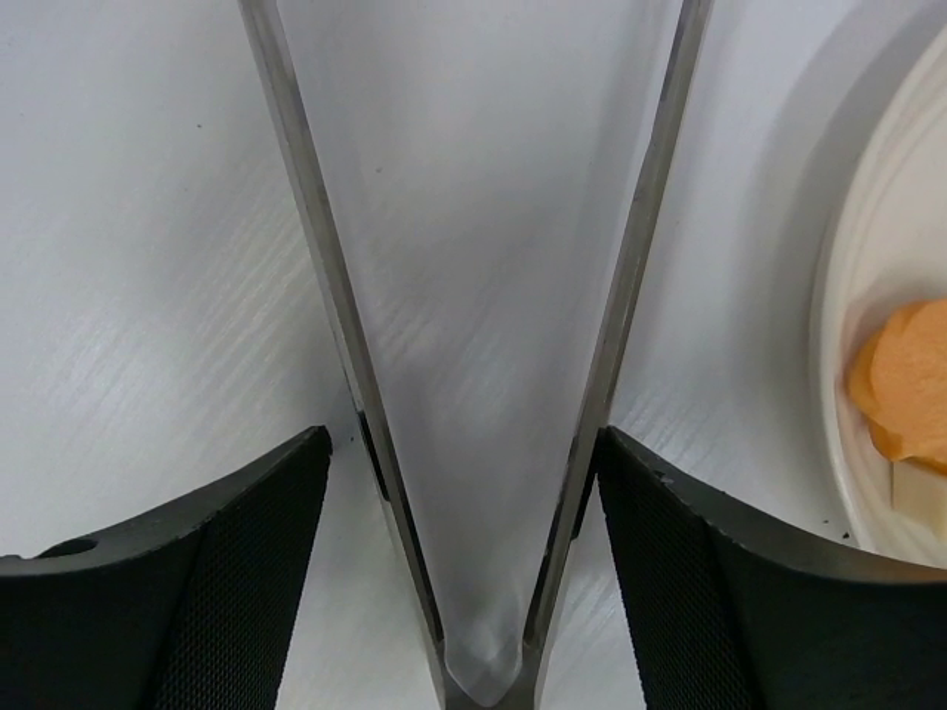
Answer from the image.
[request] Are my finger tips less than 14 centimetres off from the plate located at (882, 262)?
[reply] yep
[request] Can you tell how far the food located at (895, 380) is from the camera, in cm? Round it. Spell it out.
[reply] thirteen centimetres
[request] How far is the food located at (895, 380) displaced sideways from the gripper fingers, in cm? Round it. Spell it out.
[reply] right ten centimetres
